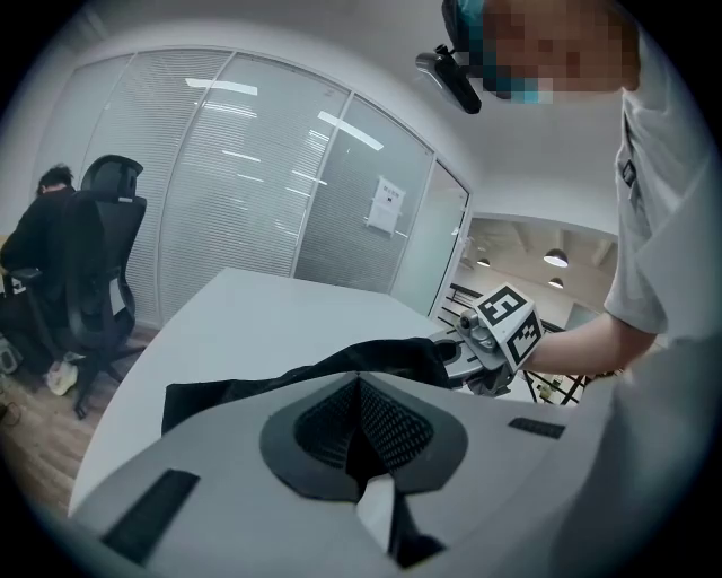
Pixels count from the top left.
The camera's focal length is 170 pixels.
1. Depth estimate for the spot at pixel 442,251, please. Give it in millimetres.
2136 millimetres
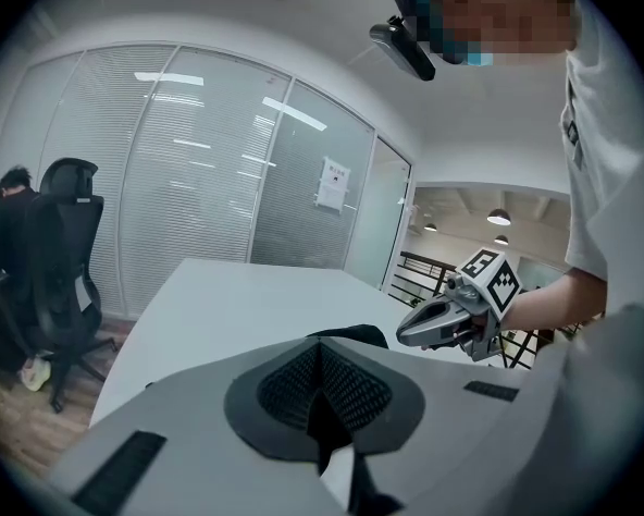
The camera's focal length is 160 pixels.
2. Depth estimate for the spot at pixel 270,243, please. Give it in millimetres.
1361 millimetres
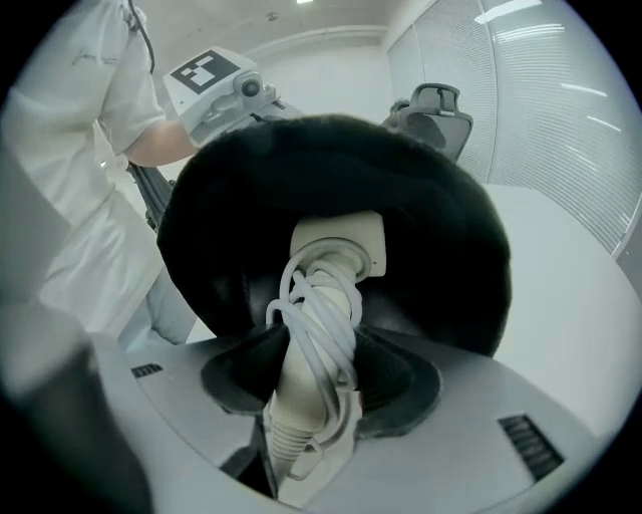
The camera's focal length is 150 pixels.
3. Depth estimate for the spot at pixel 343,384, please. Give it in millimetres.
76 millimetres
